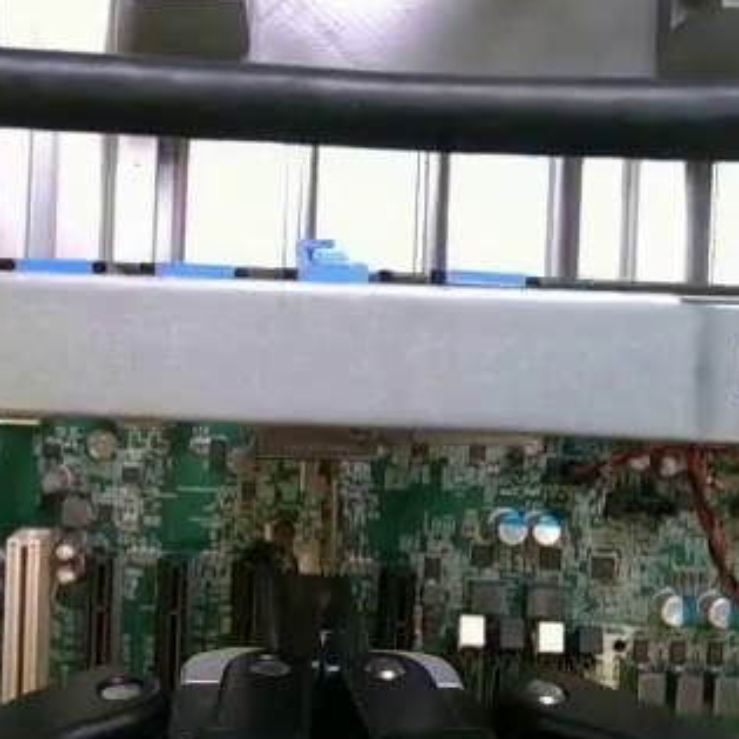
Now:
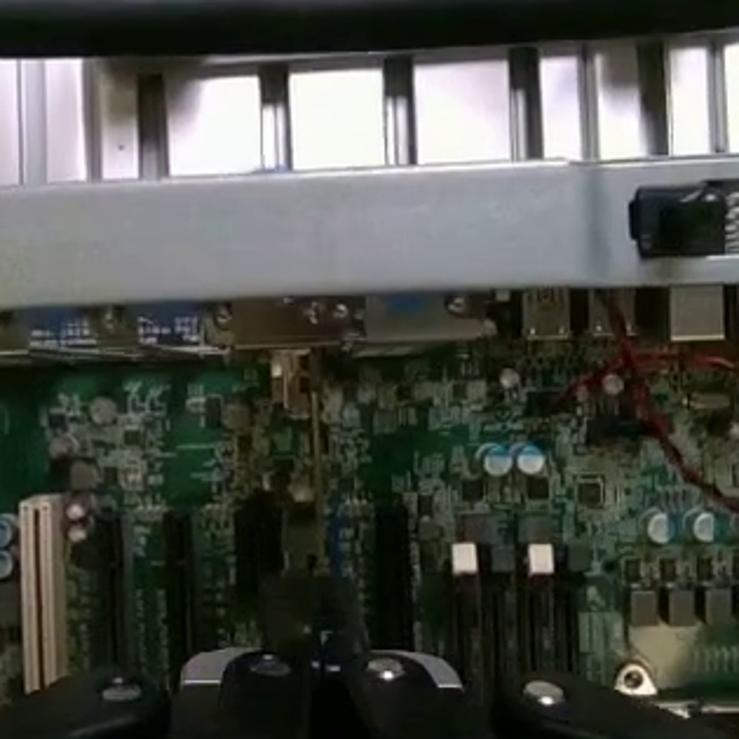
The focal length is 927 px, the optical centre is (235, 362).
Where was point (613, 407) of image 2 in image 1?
[634, 480]
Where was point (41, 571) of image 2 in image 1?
[25, 611]
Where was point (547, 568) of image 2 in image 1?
[556, 648]
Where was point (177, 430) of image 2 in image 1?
[178, 470]
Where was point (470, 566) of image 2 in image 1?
[477, 640]
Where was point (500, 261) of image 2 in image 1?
[594, 404]
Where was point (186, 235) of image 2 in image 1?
[243, 348]
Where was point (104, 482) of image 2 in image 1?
[97, 519]
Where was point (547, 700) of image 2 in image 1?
on the gripper
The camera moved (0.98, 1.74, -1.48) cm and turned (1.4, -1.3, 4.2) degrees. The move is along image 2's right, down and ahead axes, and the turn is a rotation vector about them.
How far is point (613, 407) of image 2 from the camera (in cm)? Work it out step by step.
Same point in image 1: (634, 480)
Lens distortion: small
Corrected for the turn = (634, 480) rotated by (-1.4, 1.3, -4.2) degrees = (669, 474)
Parallax in y = 474 - 407 = 67 px
Pixels from centre = 474 - 362 = 112 px
Depth = (focal length * move down - pixels from centre * move ahead) / parallax = (927 * 1.74 - 112 * (-1.48)) / 67 = (1612.98 - (-165.76)) / 67 = 1778.74 / 67 = 26.5 cm
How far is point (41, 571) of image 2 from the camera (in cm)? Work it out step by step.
Same point in image 1: (25, 611)
Lens distortion: small
Corrected for the turn = (25, 611) rotated by (-1.4, 1.3, -4.2) degrees = (65, 648)
Parallax in y = 648 - 571 = 77 px
Pixels from centre = 648 - 362 = 286 px
Depth = (focal length * move down - pixels from centre * move ahead) / parallax = (927 * 1.74 - 286 * (-1.48)) / 77 = (1612.98 - (-423.28)) / 77 = 2036.26 / 77 = 26.4 cm
